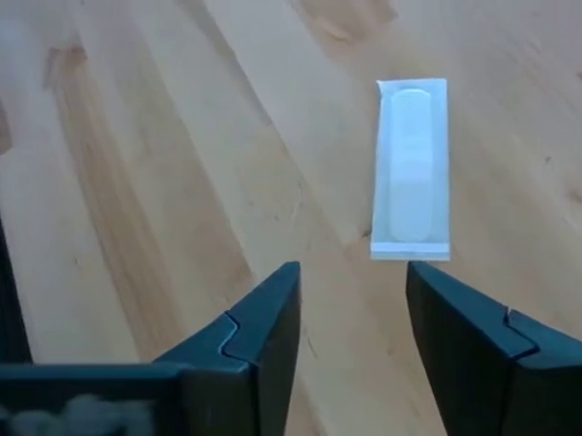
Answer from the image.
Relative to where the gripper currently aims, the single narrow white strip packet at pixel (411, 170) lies 3.0 cm right and 1.1 cm up.
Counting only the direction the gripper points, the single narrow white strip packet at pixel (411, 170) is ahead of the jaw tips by 8.5 cm.
